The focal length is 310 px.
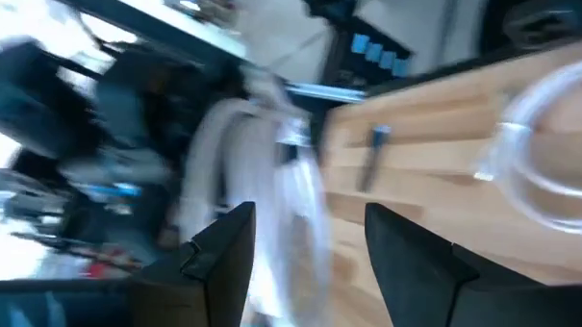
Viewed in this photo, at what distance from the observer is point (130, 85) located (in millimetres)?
203

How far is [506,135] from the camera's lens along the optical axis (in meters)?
0.320

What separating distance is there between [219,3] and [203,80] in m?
3.702

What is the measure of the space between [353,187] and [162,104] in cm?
39.0

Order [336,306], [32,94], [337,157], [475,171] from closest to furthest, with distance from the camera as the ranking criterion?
[32,94] < [475,171] < [336,306] < [337,157]

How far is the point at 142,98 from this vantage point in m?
0.207

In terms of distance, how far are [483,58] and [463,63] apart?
0.092ft

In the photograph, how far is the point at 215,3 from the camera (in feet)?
11.335

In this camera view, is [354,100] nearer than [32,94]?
No

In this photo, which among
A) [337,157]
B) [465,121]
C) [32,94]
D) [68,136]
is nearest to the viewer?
[32,94]

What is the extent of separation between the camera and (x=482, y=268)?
6.2 cm

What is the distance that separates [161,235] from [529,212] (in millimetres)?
317

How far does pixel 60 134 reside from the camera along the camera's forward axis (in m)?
0.224

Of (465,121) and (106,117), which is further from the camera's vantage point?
(465,121)

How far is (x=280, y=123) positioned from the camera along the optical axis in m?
0.229

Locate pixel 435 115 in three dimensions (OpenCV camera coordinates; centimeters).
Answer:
(20.4, -6.7, 43.9)

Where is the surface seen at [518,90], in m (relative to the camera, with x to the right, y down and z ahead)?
(0.253, -0.081, 0.343)

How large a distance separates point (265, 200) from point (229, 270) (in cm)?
14.7

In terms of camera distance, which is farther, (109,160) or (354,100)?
(354,100)

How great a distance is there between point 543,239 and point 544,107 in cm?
13.5

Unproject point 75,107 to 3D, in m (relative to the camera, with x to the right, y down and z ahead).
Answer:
(-0.158, -0.041, 0.225)

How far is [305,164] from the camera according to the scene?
0.227 metres

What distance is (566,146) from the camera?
0.942ft
